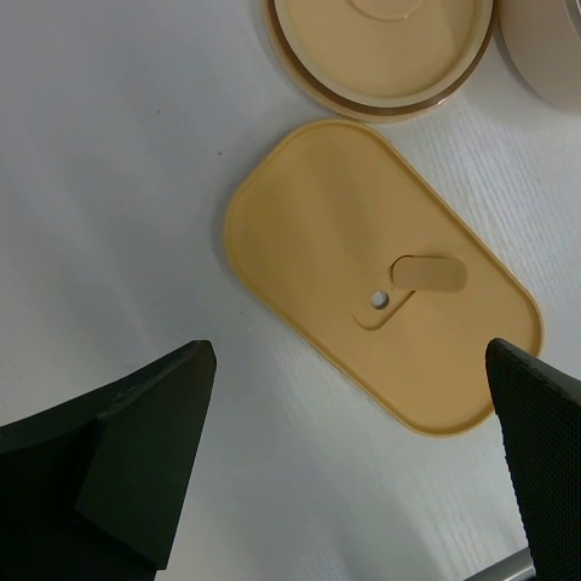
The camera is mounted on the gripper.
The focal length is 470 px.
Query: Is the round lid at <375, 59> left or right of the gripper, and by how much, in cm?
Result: right by 1.4
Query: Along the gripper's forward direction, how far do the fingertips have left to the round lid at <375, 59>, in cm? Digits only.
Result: 15.3
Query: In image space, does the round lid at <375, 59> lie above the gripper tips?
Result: yes
